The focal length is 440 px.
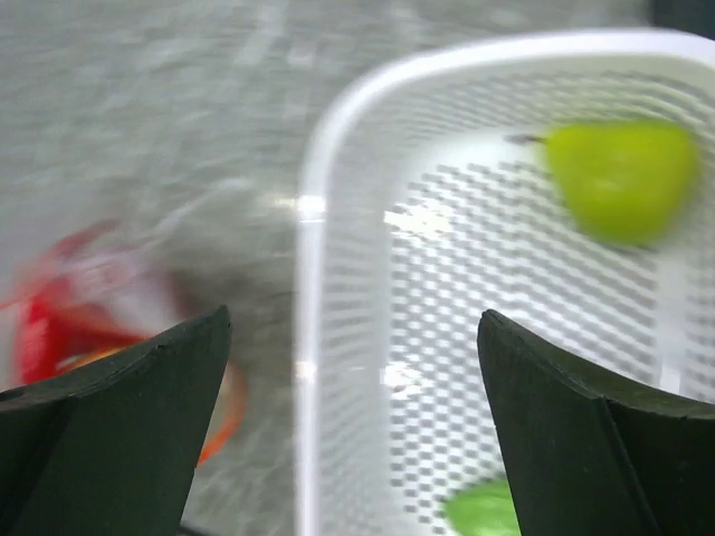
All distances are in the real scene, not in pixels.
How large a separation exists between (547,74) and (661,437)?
0.226 metres

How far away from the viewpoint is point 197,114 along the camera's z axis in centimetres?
38.9

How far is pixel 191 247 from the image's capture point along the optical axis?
0.389 meters

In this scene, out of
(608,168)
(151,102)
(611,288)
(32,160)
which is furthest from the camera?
(32,160)

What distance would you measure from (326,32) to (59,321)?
0.311 m

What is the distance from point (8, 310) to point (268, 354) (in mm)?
312

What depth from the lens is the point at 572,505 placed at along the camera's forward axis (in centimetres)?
8.1

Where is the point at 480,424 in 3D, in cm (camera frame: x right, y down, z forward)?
(8.1, 11.3, 31.0)

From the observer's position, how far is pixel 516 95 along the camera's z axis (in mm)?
258

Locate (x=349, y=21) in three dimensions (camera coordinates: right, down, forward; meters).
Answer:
(-0.013, -0.194, 0.347)

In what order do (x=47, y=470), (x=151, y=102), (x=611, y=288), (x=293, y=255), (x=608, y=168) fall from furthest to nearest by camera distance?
(x=151, y=102) > (x=293, y=255) > (x=611, y=288) > (x=608, y=168) > (x=47, y=470)

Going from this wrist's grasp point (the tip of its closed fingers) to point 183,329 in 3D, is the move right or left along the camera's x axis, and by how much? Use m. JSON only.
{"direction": "left", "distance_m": 0.045}

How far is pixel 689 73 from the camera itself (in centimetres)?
21.0

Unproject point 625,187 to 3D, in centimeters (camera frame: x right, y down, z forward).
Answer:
(13.5, -4.1, 22.8)

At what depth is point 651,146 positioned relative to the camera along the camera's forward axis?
22.6cm

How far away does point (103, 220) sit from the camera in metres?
0.420

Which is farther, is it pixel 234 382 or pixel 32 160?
pixel 32 160

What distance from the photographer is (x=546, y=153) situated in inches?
10.95

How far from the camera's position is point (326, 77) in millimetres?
352

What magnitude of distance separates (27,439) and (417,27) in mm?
349

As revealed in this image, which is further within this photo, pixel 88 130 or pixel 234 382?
pixel 88 130

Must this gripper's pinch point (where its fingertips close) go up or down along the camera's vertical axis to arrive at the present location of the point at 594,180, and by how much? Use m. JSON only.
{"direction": "up", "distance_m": 0.064}

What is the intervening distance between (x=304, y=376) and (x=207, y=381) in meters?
0.133

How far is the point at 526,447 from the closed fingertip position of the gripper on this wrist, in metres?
0.068

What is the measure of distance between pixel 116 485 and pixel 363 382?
239 mm

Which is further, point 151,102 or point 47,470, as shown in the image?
point 151,102

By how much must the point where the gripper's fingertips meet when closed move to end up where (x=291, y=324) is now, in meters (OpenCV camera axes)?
(-0.056, 0.030, 0.211)
